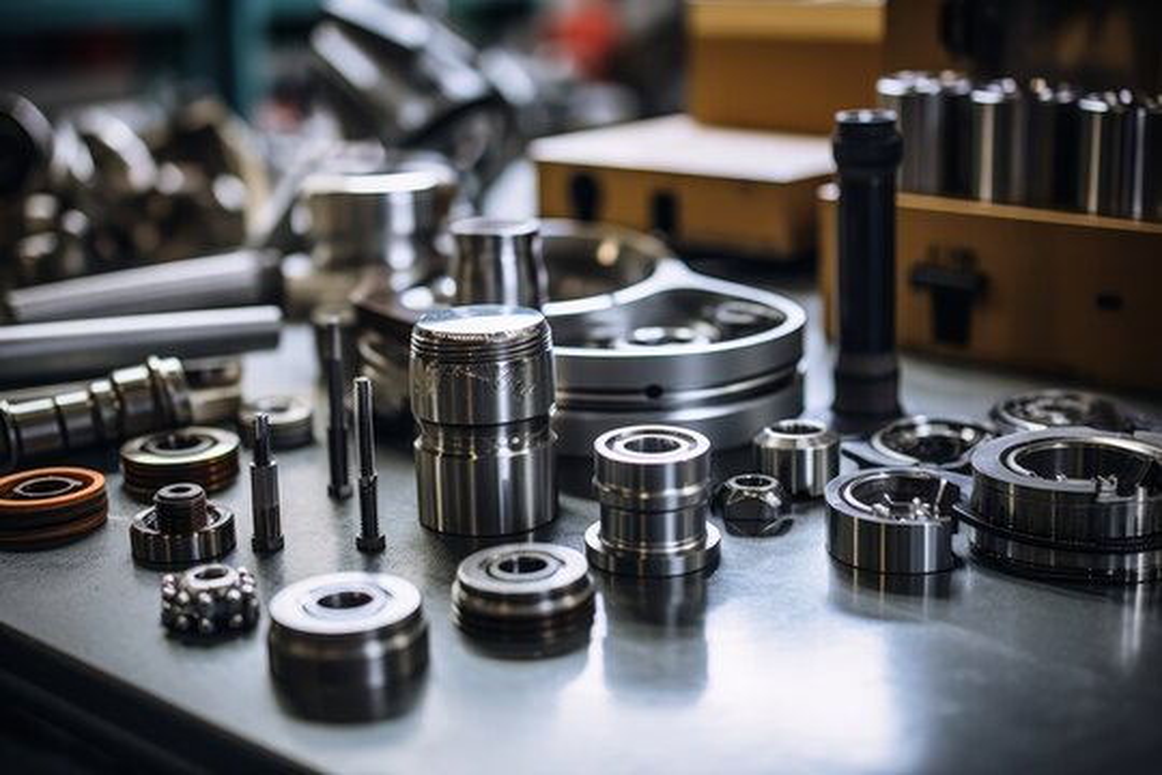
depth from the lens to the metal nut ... 1.25 metres
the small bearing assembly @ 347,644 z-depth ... 1.08 metres
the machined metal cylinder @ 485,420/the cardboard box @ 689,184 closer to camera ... The machined metal cylinder
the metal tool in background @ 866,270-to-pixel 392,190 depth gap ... 0.23 metres
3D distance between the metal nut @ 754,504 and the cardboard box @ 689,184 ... 0.52 metres
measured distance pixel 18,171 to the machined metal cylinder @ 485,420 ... 0.71 metres
